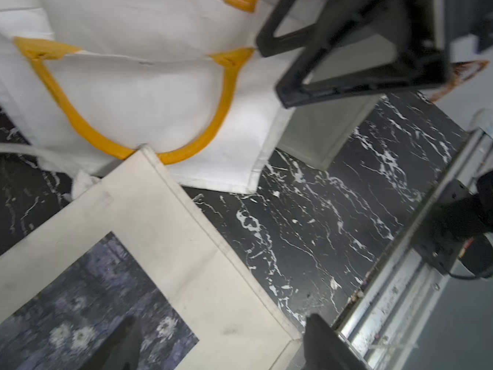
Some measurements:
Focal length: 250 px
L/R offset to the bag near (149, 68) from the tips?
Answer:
2.8 inches left
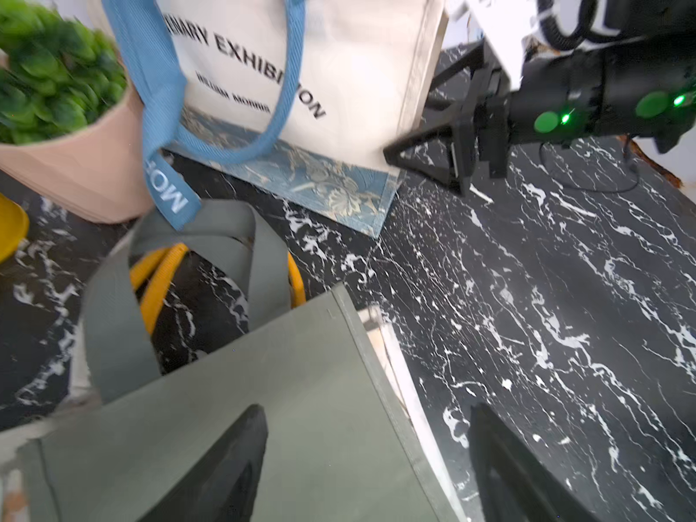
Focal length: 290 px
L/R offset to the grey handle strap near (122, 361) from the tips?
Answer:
7.4 inches left
